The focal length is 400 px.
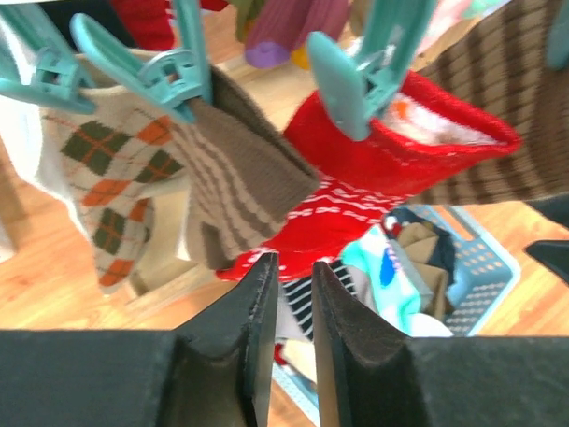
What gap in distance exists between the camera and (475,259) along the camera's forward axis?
0.51 metres

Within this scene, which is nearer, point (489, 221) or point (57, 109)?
point (57, 109)

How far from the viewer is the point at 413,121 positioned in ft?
0.44

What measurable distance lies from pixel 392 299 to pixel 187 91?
1.326 ft

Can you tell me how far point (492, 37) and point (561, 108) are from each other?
0.138 ft

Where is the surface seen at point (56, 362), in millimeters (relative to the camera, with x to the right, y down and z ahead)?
(-19, 12, 33)

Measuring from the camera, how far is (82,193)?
239 mm

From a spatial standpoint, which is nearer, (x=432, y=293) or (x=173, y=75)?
(x=173, y=75)

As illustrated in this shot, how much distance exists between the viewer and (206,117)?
0.14 meters

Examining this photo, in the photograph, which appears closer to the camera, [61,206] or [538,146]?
[538,146]

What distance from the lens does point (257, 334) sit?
8.0 cm

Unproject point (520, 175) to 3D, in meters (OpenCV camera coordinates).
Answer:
(0.086, -0.014, 0.143)

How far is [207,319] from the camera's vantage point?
0.287 ft

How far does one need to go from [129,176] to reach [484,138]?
0.700 ft

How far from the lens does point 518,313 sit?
21.45 inches

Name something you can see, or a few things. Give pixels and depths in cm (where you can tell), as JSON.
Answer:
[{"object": "brown argyle sock", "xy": [112, 174], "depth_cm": 24.6}, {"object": "teal plastic clip", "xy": [360, 71]}]

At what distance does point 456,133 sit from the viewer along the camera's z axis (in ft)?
0.44

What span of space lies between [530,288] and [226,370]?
0.63 m
